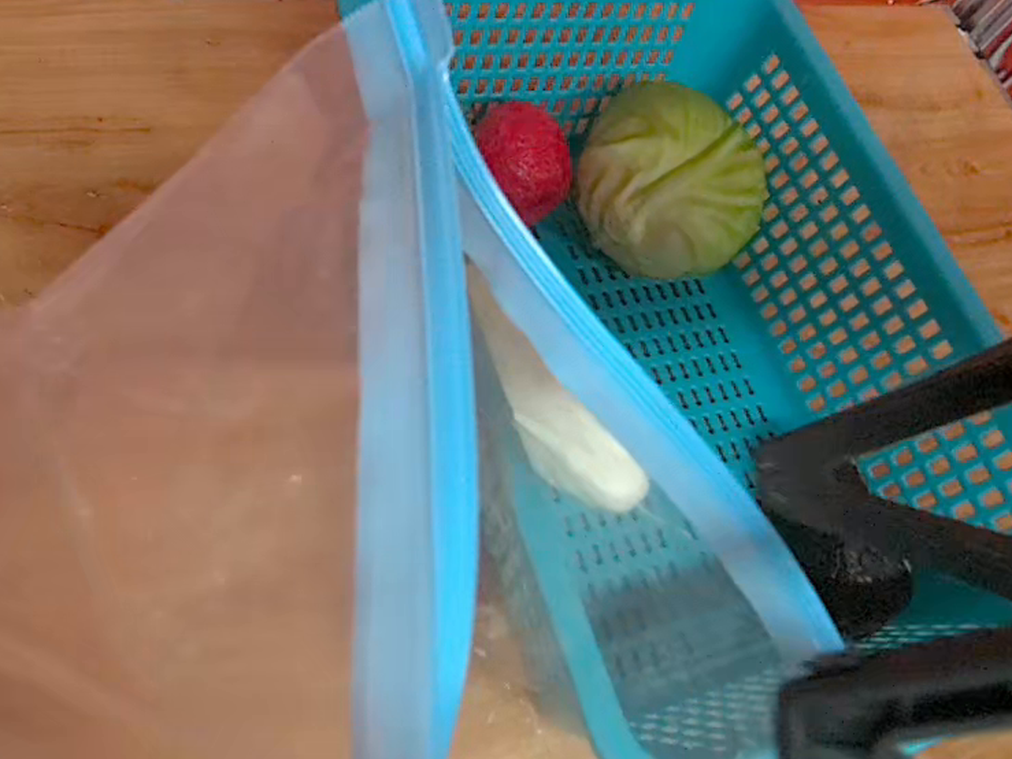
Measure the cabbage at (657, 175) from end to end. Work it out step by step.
Physical size ≈ 9.7 cm
Edge pixels: (595, 116), (738, 252)
Size in the image = √((738 − 595)² + (252 − 116)²) = 197 px
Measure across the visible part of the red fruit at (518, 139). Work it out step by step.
Physical size ≈ 5.6 cm
Edge pixels: (496, 104), (558, 202)
Size in the image = √((558 − 496)² + (202 − 104)²) = 116 px
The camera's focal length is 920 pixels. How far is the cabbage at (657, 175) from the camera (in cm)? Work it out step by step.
Depth = focal length × physical size / size in the image = 920 × 9.7 / 197 = 45.3 cm
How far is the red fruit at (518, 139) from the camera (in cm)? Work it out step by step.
Depth = focal length × physical size / size in the image = 920 × 5.6 / 116 = 44.4 cm
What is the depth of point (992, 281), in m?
0.604
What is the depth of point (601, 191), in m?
0.467
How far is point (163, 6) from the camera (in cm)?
52.3
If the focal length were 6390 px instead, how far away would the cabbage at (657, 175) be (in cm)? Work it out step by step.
Depth = focal length × physical size / size in the image = 6390 × 9.7 / 197 = 314.6 cm
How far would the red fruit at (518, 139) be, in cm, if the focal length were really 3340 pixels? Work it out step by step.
Depth = focal length × physical size / size in the image = 3340 × 5.6 / 116 = 161.2 cm
